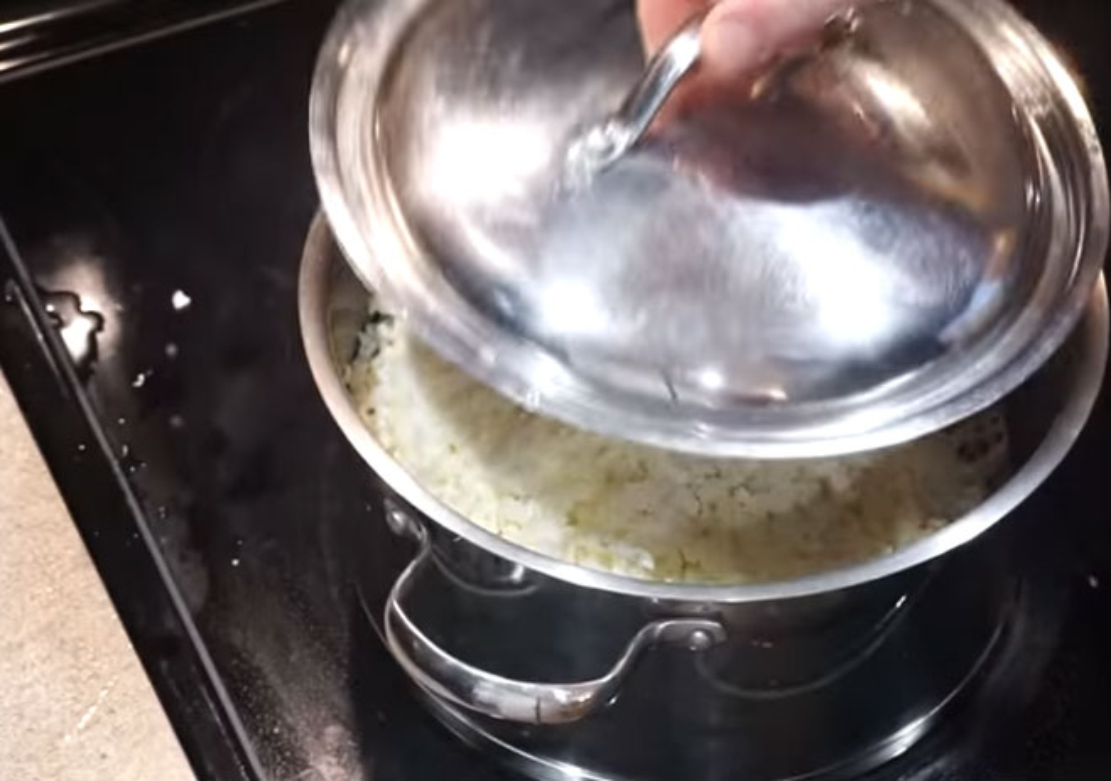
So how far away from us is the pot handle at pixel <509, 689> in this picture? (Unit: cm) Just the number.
81.1
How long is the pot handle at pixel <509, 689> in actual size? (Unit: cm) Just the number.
10.0
